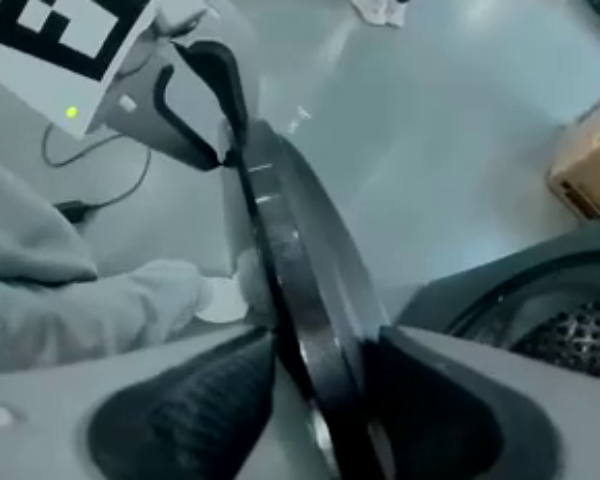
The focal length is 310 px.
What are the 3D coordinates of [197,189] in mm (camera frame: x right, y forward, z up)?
(-288, 856, 135)

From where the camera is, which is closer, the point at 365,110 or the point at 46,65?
the point at 46,65

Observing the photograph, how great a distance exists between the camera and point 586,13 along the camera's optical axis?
66.32 inches

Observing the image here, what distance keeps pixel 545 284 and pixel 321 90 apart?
86.3cm

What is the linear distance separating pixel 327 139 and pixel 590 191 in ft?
3.403

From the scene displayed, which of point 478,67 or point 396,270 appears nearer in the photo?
point 396,270

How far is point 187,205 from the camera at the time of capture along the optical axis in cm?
84.5

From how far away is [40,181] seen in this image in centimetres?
79.7

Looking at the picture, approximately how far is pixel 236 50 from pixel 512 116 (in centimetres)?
138.8

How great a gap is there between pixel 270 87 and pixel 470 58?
963 mm

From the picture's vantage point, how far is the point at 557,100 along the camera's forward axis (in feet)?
3.939

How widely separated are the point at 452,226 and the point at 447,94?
556mm

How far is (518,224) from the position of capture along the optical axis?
0.978 m

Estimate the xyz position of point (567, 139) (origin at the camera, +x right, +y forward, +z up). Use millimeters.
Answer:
(1169, 1041, 389)

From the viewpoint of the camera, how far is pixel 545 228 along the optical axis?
0.992 meters

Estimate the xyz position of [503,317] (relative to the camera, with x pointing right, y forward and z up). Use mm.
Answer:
(343, 482, -146)

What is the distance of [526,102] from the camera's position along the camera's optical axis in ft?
3.754

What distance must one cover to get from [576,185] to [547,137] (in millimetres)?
307

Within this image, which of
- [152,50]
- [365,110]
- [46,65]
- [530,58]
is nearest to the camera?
[46,65]

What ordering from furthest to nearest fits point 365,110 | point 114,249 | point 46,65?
1. point 365,110
2. point 114,249
3. point 46,65

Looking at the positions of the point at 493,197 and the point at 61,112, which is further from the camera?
the point at 493,197

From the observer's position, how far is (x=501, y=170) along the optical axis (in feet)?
3.343

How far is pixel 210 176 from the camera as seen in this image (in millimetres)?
869
